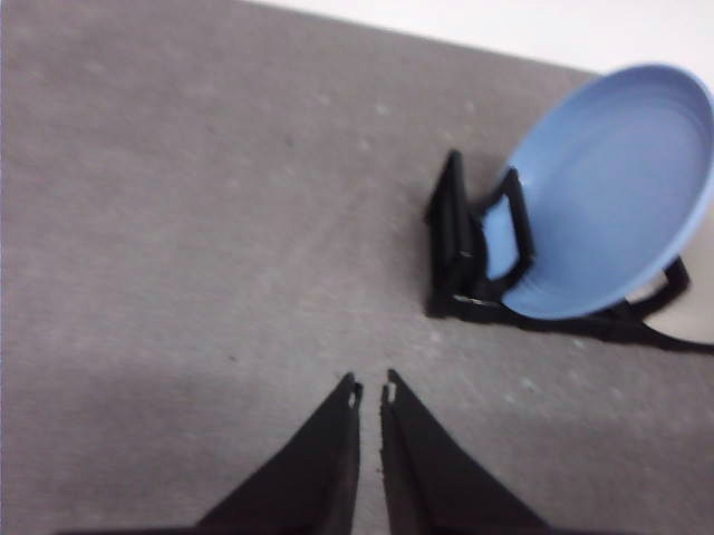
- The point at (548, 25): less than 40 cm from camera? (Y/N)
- N
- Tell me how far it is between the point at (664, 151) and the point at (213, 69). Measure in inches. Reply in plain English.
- The point at (213, 69) lies at a distance from the point at (664, 151) of about 17.9 in.
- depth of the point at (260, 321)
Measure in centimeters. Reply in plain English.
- Measured from the camera, the point at (260, 321) is 37.5 cm away.
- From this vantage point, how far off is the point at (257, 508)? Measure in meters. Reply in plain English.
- From the viewpoint of this photo, the point at (257, 508) is 0.073 m away.
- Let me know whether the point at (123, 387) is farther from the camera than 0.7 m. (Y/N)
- N
